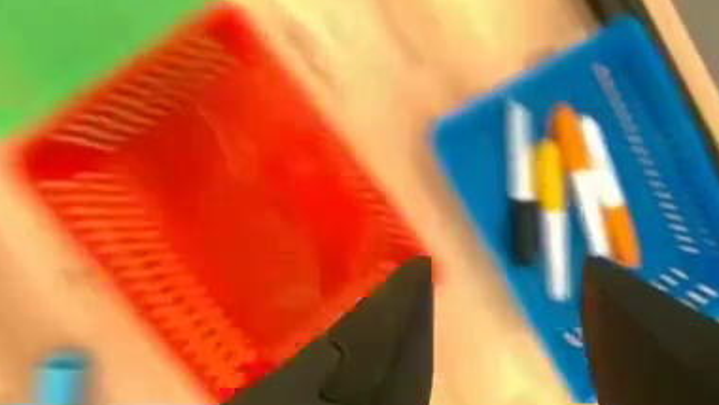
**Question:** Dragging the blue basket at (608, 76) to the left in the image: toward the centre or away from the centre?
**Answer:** toward the centre

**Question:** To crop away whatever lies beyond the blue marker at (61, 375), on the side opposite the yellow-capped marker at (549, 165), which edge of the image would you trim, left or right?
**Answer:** left

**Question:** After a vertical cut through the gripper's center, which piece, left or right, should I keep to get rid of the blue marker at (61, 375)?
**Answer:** right

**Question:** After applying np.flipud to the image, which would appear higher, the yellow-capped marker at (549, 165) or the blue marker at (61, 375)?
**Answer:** the blue marker

